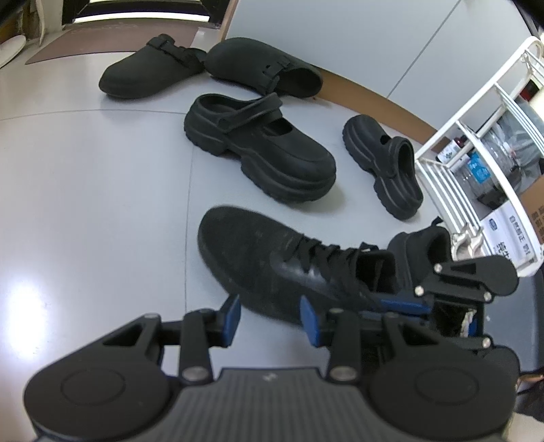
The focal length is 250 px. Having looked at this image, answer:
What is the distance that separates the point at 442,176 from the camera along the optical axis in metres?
0.614

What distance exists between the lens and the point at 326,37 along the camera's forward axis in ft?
1.433

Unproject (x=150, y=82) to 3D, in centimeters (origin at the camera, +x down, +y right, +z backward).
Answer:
(-28.8, -22.2, -35.8)

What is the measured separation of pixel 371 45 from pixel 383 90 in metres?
0.156

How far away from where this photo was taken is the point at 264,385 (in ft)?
0.175

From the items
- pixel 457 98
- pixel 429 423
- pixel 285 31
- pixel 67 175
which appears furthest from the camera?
pixel 457 98

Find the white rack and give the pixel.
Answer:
(475, 112)

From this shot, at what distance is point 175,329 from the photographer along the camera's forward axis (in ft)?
0.306

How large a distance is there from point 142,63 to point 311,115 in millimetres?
398

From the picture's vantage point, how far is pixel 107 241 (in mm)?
246

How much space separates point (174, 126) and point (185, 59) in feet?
0.596

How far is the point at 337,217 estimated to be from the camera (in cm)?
39.8

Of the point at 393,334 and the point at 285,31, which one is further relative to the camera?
the point at 285,31

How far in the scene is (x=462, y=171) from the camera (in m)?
0.756

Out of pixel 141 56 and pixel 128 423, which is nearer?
pixel 128 423

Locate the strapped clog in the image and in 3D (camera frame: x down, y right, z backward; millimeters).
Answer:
[262,153], at (-116, -12, -328)

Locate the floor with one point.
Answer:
[84,204]

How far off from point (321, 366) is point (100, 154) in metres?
0.418

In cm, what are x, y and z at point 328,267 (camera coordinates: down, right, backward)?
(2.5, 5.2, -21.9)

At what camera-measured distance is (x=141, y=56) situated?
0.335m
